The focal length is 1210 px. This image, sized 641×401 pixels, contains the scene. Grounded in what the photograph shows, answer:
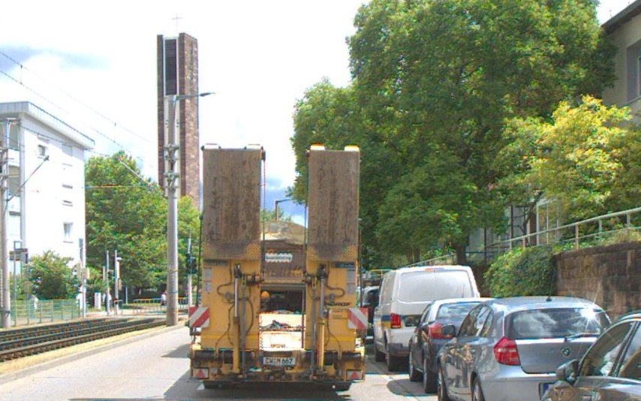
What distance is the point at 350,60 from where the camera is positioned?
1219 inches

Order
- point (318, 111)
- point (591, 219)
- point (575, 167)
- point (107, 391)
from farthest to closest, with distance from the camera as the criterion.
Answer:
1. point (318, 111)
2. point (575, 167)
3. point (591, 219)
4. point (107, 391)

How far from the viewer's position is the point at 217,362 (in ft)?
56.0

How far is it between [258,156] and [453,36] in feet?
39.3

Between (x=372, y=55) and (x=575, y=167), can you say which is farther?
(x=372, y=55)

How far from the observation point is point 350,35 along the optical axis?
30.3 meters

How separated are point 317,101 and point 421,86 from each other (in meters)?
3.69

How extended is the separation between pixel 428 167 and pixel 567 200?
729 centimetres

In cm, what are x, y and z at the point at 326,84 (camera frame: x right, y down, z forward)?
(17, -290, 3213)

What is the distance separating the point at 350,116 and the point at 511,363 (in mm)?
18903

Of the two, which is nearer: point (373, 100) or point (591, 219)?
point (591, 219)

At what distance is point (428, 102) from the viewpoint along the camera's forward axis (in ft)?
91.4

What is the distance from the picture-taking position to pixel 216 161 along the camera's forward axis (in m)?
17.0

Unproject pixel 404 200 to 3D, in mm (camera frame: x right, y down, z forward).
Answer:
(1931, 0, 28008)

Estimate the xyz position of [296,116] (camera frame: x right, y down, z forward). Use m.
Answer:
(-0.65, -2.10, 32.04)

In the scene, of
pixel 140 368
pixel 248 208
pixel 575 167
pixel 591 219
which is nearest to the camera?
pixel 248 208

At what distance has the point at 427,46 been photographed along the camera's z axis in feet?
92.2

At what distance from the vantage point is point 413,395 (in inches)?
717

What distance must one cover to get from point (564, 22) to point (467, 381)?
53.3 feet

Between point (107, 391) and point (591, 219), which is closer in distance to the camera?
point (107, 391)

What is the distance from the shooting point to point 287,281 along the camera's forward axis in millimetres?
27958

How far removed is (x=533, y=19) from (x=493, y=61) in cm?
127

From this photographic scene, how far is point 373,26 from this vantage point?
29882 mm
